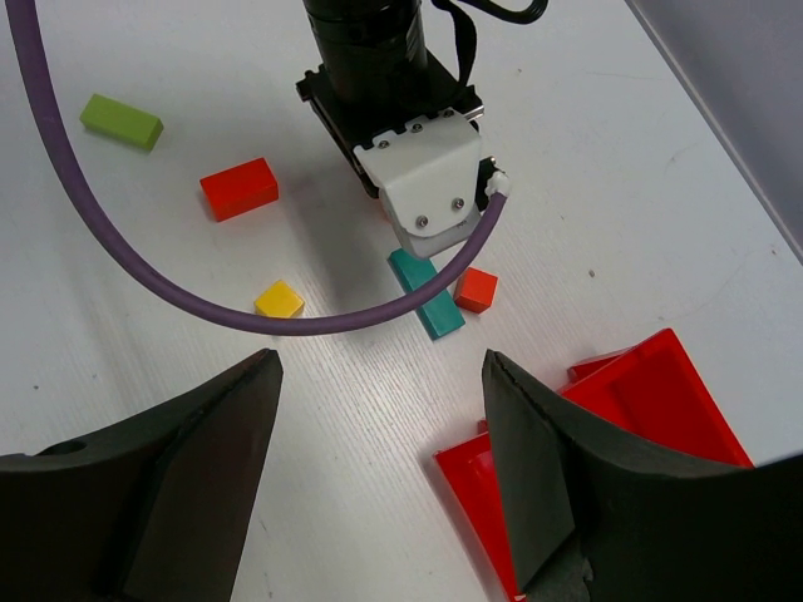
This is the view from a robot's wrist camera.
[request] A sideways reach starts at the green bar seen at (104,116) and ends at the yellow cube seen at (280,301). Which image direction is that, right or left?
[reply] Right.
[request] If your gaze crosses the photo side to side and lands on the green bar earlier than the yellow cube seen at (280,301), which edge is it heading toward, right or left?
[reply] Right.
